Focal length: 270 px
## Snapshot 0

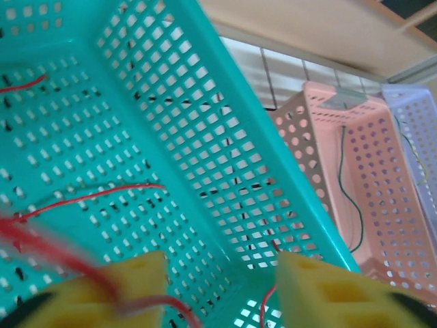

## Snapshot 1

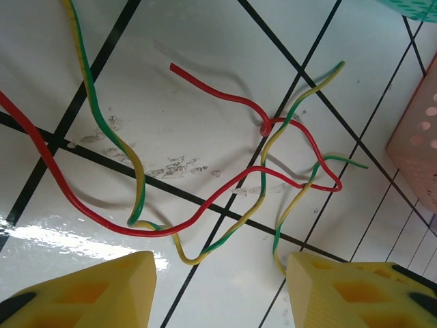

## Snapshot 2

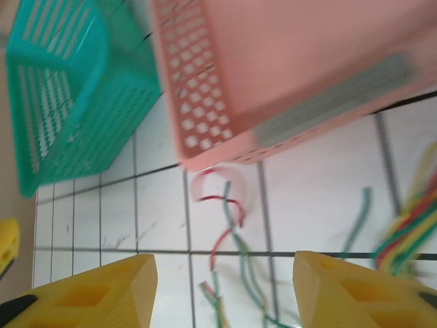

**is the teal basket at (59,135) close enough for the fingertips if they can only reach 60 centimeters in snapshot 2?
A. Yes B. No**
A

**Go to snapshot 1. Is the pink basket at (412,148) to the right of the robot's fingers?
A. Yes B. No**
A

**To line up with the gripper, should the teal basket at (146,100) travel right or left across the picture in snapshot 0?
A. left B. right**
B

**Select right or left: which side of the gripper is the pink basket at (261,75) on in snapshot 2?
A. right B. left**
A

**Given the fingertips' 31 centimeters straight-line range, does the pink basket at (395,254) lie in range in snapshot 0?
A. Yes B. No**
B

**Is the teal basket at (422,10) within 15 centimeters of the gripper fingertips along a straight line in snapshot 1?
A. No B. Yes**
A

